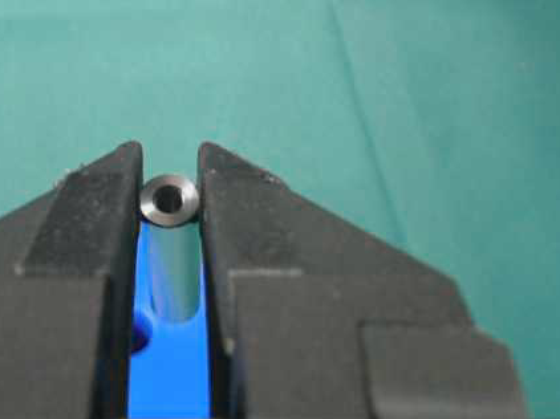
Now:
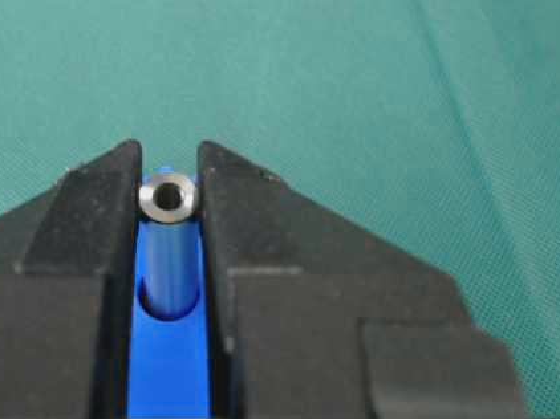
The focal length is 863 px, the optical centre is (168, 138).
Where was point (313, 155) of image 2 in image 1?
hidden
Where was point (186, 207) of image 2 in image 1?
moved
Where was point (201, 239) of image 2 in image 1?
moved
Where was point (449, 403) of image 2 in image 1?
on the gripper
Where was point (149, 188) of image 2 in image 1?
moved
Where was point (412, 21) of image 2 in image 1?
[347, 104]
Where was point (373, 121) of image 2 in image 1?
[311, 190]
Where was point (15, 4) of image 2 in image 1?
[5, 82]
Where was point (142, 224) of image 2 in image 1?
moved
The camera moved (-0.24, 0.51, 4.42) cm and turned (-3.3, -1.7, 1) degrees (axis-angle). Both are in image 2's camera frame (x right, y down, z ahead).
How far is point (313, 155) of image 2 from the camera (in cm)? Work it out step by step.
Match in image 1: hidden, so can't triangulate
Depth by eye ≈ 26.0 cm
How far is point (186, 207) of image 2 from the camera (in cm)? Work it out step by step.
Match in image 1: it moved, so can't triangulate
Depth by eye ≈ 13.9 cm
